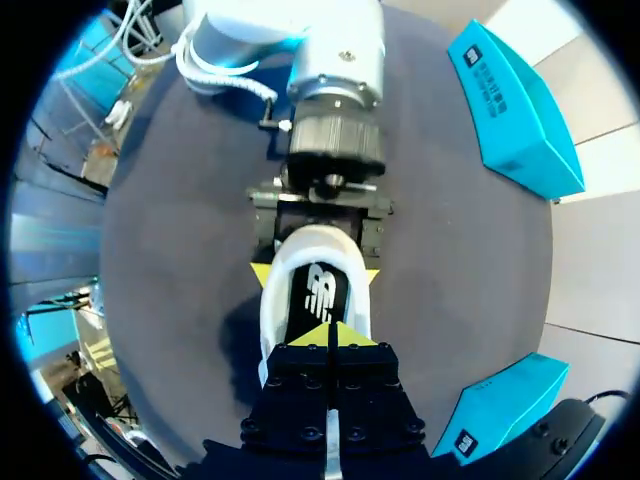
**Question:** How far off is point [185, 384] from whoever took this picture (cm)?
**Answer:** 19.9 centimeters from the camera.

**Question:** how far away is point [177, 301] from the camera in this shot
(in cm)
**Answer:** Close to 20.6 centimeters.

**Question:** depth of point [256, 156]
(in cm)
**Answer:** About 22.8 centimeters from the camera.

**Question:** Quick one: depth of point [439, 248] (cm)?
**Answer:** 26.0 centimeters or so.

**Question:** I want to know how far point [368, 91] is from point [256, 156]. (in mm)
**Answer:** Best guess: 150 millimeters.

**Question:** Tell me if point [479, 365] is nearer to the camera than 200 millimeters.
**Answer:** Nope.

